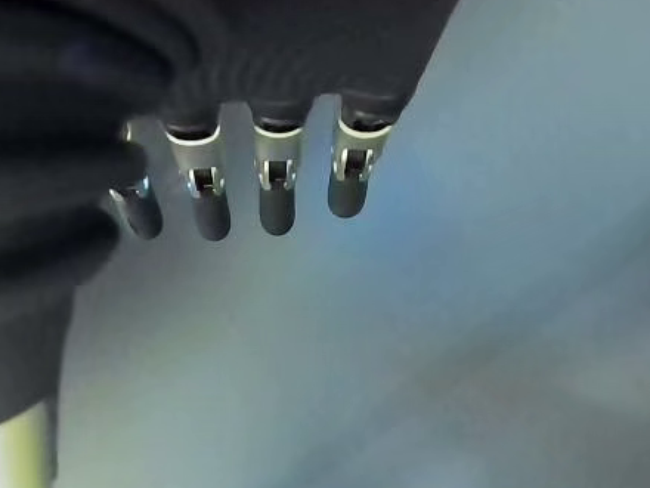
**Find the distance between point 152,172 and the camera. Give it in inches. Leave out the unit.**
14.3

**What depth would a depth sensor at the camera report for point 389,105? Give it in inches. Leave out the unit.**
4.3

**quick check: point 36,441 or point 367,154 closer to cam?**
point 36,441

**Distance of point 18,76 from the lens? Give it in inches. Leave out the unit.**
1.8

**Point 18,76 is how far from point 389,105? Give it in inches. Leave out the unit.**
3.1

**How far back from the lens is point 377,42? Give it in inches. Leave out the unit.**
3.0

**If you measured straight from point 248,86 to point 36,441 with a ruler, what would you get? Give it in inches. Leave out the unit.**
2.9

